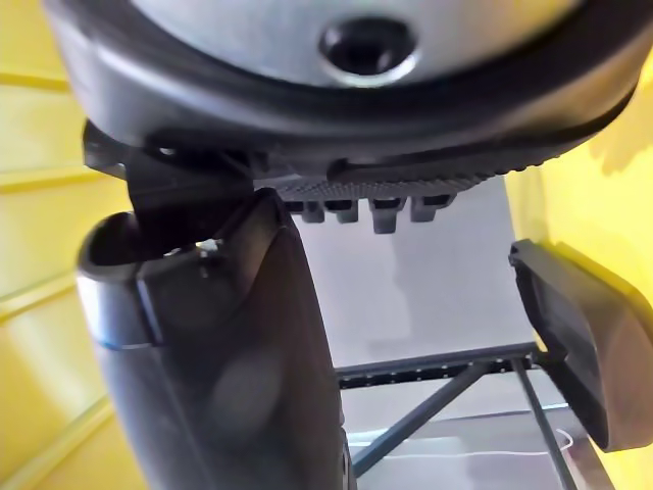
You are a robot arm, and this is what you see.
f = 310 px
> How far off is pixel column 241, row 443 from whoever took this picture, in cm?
Roughly 6.2 cm from the viewpoint.
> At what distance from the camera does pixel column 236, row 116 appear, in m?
It's roughly 0.056 m from the lens.
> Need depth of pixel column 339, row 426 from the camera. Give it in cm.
The depth is 8.9 cm.
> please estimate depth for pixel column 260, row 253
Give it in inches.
That's 2.5 in.
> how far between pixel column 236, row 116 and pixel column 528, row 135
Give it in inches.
They're about 2.3 in apart.
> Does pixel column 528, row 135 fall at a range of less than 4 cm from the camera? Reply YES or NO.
NO
